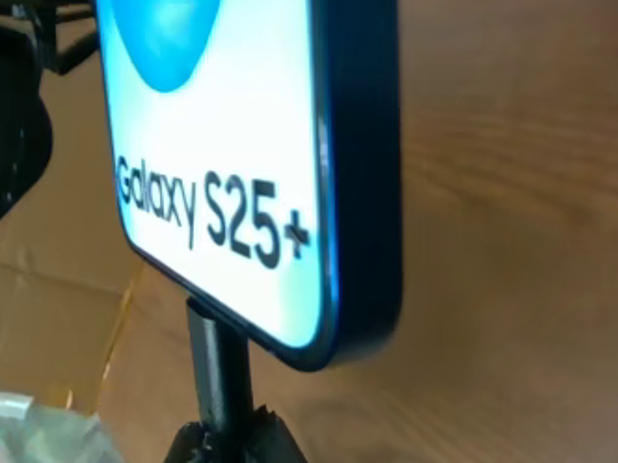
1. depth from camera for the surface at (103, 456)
1.007 metres
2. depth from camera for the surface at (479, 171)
0.479 metres
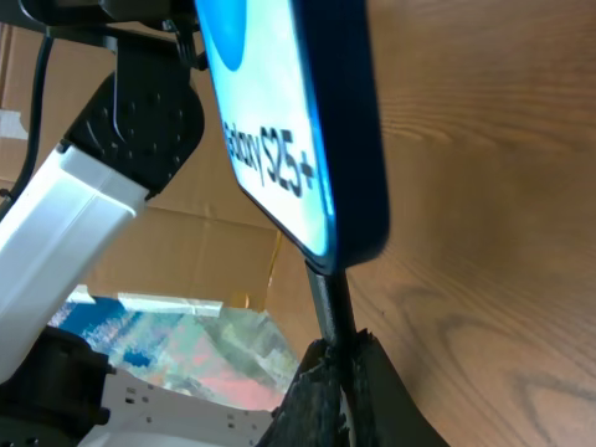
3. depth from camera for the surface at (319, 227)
0.043 metres
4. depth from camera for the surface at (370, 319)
0.591 metres
